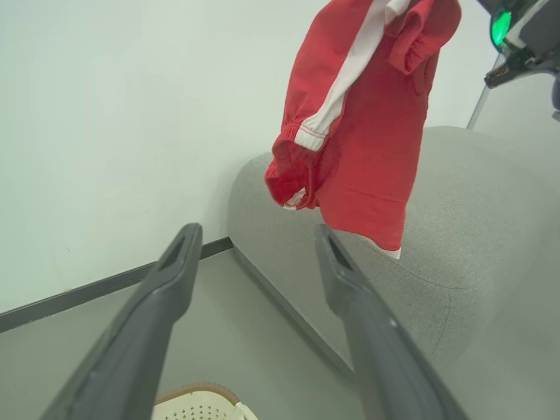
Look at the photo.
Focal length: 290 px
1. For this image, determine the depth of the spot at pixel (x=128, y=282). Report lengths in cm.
70.6 cm.
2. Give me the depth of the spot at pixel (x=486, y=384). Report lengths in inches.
25.4 in.
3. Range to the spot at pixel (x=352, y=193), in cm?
28.8 cm.
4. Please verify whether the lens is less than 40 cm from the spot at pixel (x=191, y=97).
No.
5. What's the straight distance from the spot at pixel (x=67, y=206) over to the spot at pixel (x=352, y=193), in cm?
55.9 cm.
